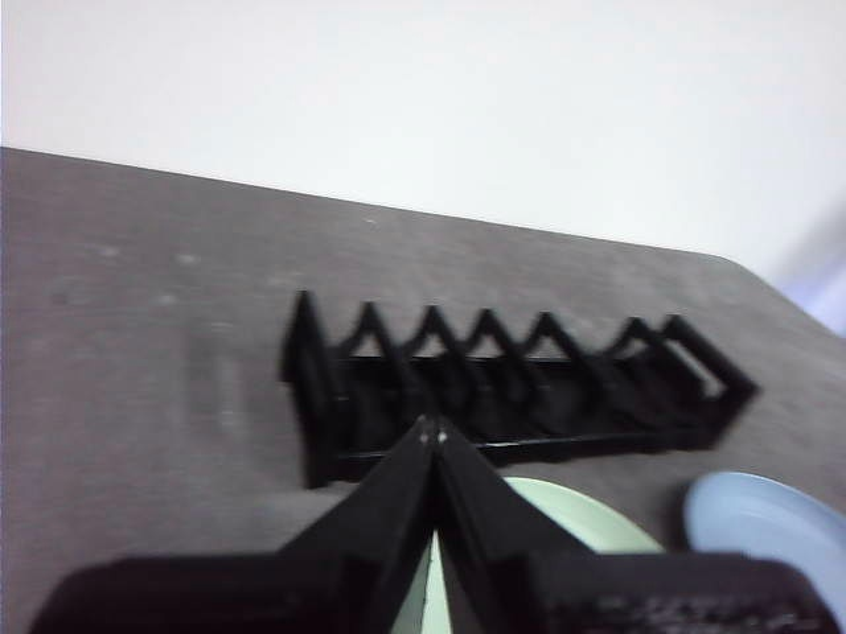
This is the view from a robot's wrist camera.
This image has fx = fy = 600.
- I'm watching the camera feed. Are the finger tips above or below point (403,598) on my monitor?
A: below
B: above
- B
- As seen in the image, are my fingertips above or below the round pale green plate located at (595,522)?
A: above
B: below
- A
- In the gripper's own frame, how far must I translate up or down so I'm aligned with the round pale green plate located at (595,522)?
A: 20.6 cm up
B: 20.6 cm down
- B
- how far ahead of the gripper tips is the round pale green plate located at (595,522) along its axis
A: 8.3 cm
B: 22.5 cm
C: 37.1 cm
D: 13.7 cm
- B
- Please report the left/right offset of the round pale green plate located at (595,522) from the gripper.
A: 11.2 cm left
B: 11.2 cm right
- B
